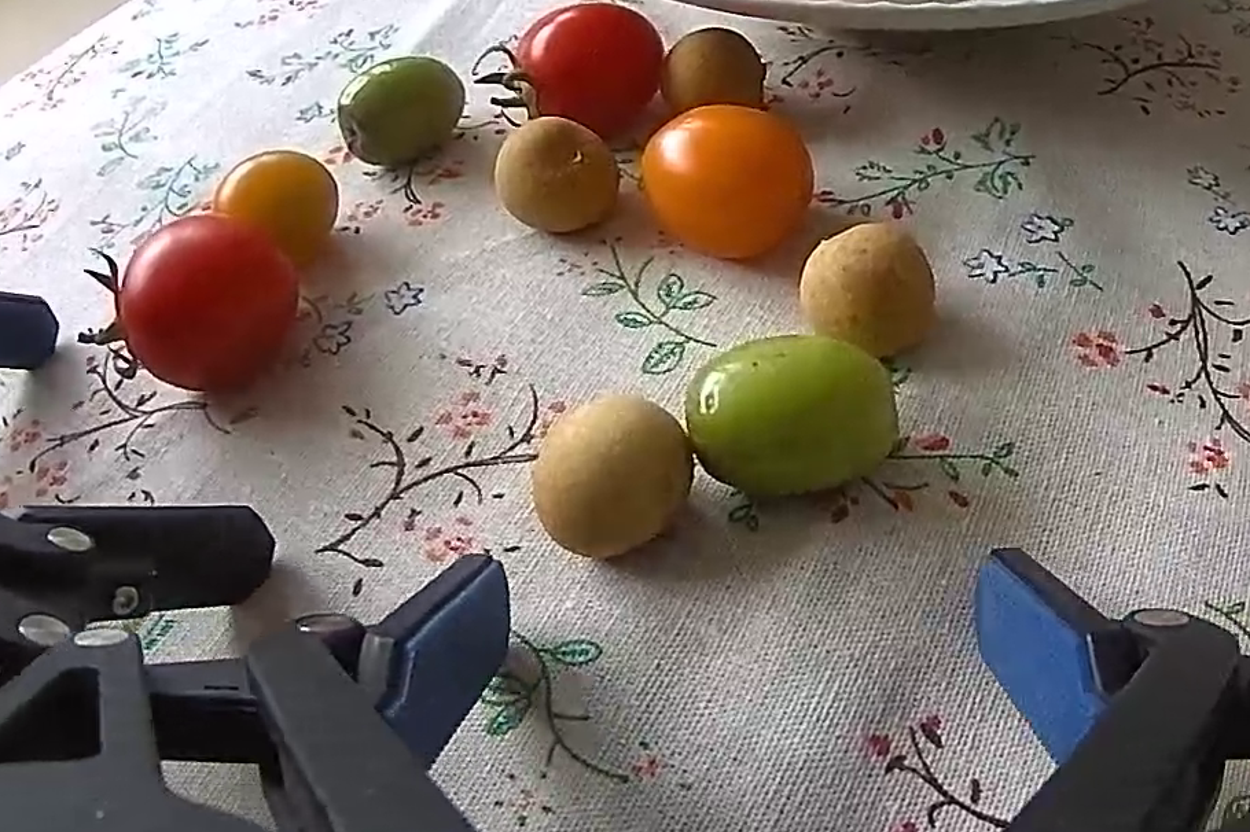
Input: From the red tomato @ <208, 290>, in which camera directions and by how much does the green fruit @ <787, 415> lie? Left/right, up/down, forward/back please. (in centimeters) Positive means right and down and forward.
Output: (11.5, 2.2, -2.8)
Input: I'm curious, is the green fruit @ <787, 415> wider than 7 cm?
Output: No
